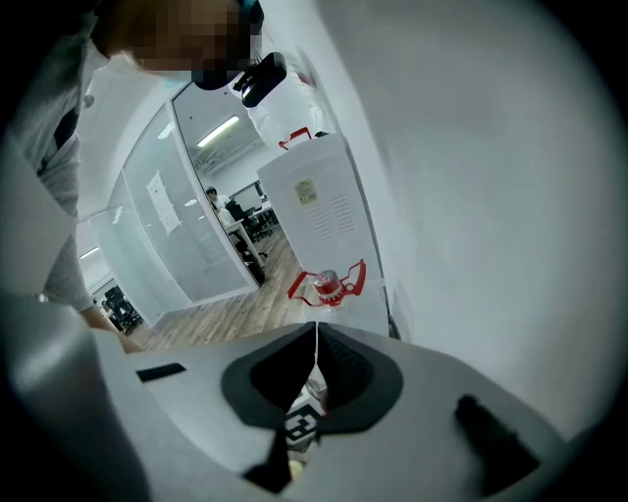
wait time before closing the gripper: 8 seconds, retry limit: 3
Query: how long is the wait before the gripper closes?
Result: 8 seconds
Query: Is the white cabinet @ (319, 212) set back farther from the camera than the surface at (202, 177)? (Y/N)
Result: N
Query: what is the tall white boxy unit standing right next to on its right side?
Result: it's standing next to a plain white wall.
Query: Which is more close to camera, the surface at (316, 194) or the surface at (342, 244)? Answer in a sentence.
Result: It looks like the surface at (316, 194) is nearer.
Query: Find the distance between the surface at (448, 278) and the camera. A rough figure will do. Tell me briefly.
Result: Roughly 138 millimetres.
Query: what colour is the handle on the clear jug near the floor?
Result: red
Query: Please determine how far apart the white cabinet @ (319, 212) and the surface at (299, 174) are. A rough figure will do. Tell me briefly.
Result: roughly 129 millimetres
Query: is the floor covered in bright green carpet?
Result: no, the floor has a brownish wood-plank look.
